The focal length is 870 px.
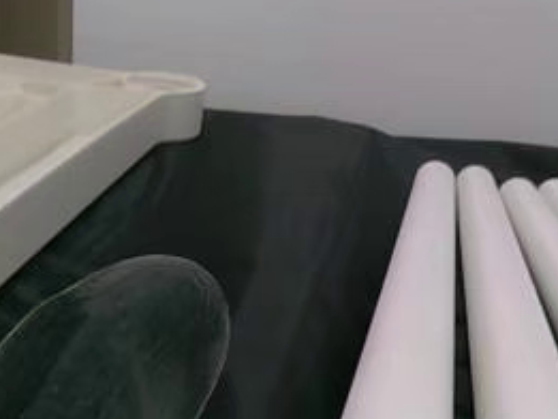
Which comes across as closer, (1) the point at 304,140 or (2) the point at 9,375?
(2) the point at 9,375

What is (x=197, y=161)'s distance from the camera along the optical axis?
0.536 m

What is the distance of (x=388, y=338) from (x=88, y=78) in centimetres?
36.4

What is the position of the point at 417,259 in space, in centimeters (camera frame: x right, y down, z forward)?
(5.9, 2.1, 36.7)

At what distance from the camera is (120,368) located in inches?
2.95

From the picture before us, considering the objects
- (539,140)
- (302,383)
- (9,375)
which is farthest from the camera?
(539,140)

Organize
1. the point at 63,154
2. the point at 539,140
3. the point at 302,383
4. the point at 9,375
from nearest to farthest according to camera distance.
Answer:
1. the point at 9,375
2. the point at 302,383
3. the point at 63,154
4. the point at 539,140

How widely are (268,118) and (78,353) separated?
0.573 meters

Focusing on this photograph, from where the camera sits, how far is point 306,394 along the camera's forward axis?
0.927ft

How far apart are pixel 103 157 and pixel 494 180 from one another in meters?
0.247

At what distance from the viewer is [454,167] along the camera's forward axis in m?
0.579

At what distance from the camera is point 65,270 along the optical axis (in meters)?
0.382

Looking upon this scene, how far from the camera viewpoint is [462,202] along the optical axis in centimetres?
47.2

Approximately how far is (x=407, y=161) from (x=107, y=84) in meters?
0.204

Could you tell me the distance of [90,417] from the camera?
69 millimetres

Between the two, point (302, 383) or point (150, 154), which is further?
point (150, 154)

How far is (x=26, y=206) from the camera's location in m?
0.399

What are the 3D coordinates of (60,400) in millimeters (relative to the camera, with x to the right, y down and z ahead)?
(-16, 14, 68)

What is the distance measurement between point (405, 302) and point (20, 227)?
175 millimetres

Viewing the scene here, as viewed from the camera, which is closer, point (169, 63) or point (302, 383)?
point (302, 383)

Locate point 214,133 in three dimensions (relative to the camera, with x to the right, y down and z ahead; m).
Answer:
(-0.043, -0.053, 0.601)

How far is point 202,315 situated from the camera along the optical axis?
0.095m

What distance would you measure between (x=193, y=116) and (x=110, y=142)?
0.113m
